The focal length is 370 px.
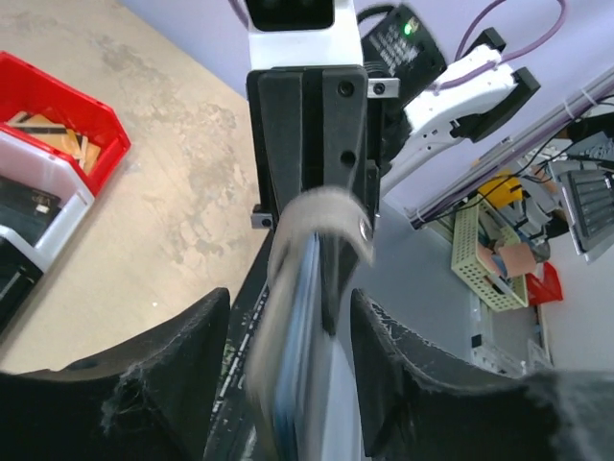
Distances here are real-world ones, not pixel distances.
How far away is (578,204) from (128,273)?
2.469 ft

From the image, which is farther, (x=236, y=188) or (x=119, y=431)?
(x=236, y=188)

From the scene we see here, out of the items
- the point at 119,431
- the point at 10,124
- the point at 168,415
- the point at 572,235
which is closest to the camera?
the point at 119,431

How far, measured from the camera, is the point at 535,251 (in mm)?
1487

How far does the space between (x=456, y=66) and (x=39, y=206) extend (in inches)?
20.96

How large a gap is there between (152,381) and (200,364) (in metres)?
0.037

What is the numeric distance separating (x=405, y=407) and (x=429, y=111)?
350 millimetres

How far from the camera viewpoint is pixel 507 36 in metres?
0.682

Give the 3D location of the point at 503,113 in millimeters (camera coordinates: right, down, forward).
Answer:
(233, -146, 450)

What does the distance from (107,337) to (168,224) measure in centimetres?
19.2

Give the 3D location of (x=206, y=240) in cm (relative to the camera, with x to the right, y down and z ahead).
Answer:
(-17.1, 1.1, 60.8)

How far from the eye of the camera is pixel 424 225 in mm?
1016

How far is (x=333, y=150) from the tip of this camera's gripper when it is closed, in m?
0.075

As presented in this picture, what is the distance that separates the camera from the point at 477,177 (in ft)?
2.828

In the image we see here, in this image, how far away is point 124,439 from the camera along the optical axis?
0.069 metres

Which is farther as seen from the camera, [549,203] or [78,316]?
[549,203]

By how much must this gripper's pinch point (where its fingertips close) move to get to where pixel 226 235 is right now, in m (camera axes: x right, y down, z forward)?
(-0.136, -0.022, 0.488)

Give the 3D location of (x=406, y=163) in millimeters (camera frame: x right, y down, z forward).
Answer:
(141, -104, 555)

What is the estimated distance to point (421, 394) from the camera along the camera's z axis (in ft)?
0.222

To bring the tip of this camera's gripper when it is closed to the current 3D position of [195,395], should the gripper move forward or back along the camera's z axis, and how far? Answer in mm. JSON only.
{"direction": "back", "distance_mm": 37}

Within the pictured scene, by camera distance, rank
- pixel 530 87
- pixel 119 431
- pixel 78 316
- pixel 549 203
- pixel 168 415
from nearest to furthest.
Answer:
1. pixel 119 431
2. pixel 168 415
3. pixel 530 87
4. pixel 78 316
5. pixel 549 203

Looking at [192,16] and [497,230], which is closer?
[192,16]

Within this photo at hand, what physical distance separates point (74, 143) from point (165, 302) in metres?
0.272

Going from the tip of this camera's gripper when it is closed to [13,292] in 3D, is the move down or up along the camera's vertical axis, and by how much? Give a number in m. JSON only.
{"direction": "down", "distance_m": 0.037}

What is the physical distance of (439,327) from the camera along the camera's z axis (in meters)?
0.838

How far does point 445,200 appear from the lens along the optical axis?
0.931m

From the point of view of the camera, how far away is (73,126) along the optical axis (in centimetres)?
55.1
